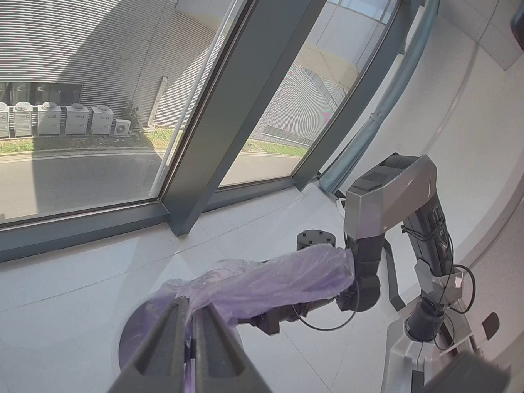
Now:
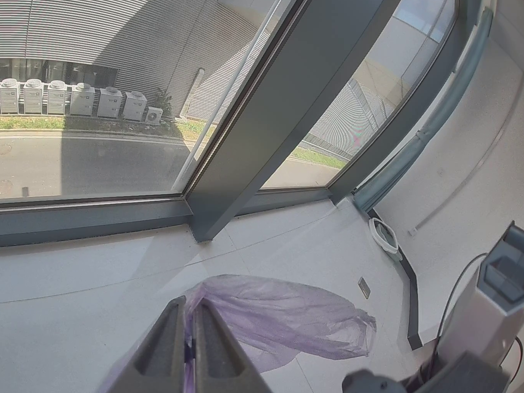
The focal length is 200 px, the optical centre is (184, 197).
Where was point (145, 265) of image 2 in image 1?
[135, 259]
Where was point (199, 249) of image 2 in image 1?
[179, 242]
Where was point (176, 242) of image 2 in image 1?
[158, 238]
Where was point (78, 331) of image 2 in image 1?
[87, 320]
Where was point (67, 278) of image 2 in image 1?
[72, 278]
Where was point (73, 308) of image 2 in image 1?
[81, 301]
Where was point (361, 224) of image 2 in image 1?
[330, 206]
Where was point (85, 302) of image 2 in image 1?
[90, 296]
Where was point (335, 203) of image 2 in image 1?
[301, 189]
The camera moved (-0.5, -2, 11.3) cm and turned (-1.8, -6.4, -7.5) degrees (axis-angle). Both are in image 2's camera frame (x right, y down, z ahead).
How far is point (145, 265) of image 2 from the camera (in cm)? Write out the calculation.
Match in image 1: (135, 259)
Lens distortion: small
With the camera's turn undone = (135, 259) rotated by (1.8, 6.4, 7.5) degrees = (151, 246)
Shift in y = 246 - 265 = -19 px
Pixels from centre = 246 - 197 = 49 px
Depth = (focal length × move down - pixels from centre × move ahead) / shift = (200 × (-2) - 49 × 11.3) / (-19) = (-400 - 553.7) / (-19) = -953.7 / (-19) = 50.2 cm
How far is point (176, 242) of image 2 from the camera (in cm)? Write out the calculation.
Match in image 1: (158, 238)
Lens distortion: small
With the camera's turn undone = (158, 238) rotated by (1.8, 6.4, 7.5) degrees = (176, 229)
Shift in y = 229 - 242 = -13 px
Pixels from centre = 229 - 197 = 32 px
Depth = (focal length × move down - pixels from centre × move ahead) / shift = (200 × (-2) - 32 × 11.3) / (-13) = (-400 - 361.6) / (-13) = -761.6 / (-13) = 58.6 cm
